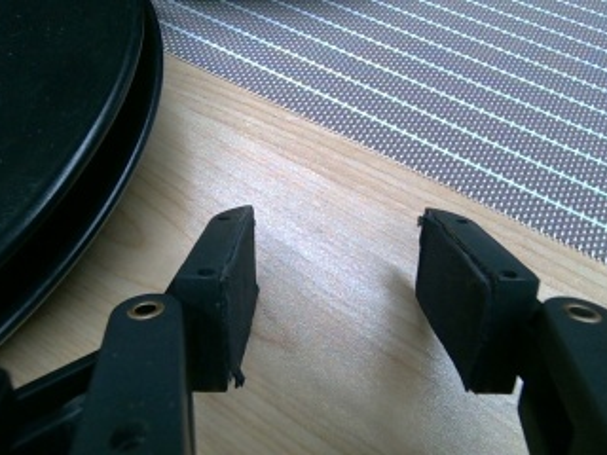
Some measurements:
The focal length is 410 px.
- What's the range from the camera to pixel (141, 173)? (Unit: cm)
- 12.5 centimeters
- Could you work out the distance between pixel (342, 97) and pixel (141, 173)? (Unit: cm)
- 7.2 centimeters
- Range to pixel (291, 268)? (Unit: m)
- 0.112 meters
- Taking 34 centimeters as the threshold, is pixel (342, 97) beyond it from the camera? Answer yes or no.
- No
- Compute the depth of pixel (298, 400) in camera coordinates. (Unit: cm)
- 9.5 centimeters
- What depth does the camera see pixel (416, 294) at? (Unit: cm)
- 10.9 centimeters
